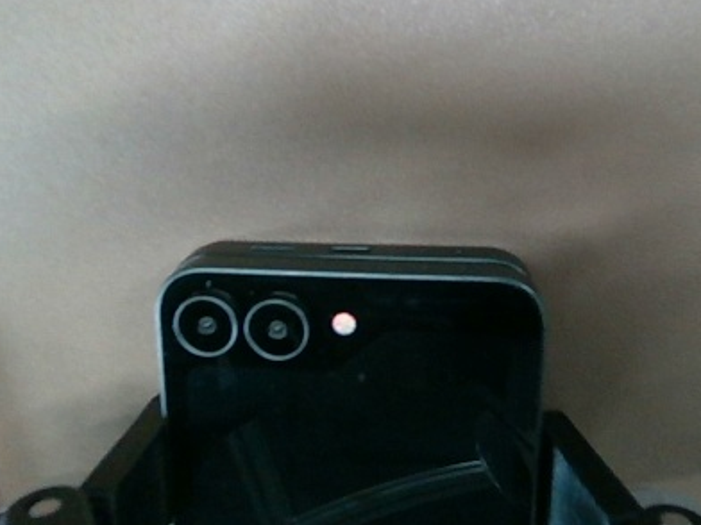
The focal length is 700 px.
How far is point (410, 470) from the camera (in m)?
0.13
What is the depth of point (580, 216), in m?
0.13
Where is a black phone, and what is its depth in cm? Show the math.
Position in the image: (351, 386)
Opposite edges: (165, 412), (539, 412)
Size in the image = 539 - 165 = 374 px
Real size ≈ 7.1 cm
Depth = focal length × real size / size in the image = 700 × 7.1 / 374 = 13.3 cm
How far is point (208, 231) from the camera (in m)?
0.14
